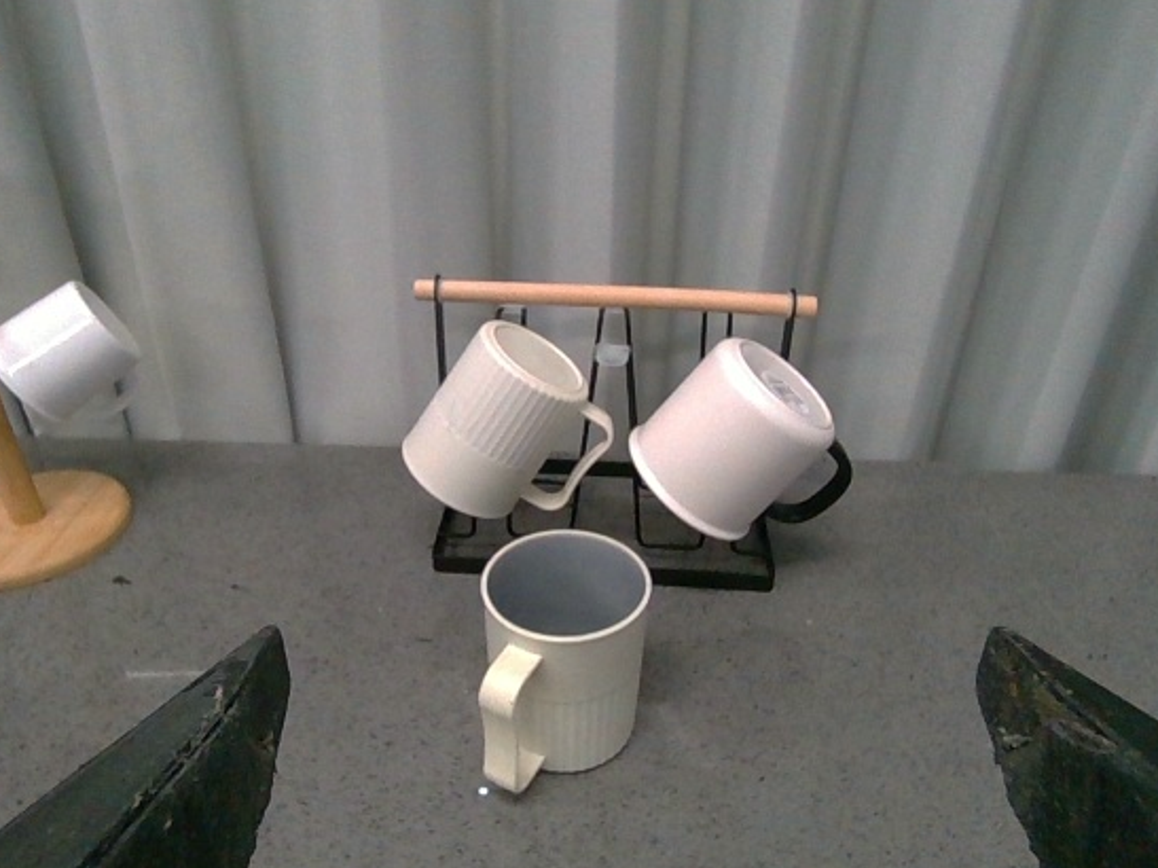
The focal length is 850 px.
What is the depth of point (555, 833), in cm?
39.8
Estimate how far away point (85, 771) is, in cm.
7.3
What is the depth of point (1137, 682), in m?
0.482
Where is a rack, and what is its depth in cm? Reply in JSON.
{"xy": [691, 566], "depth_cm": 56.7}
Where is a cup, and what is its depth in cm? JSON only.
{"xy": [566, 653], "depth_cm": 37.8}
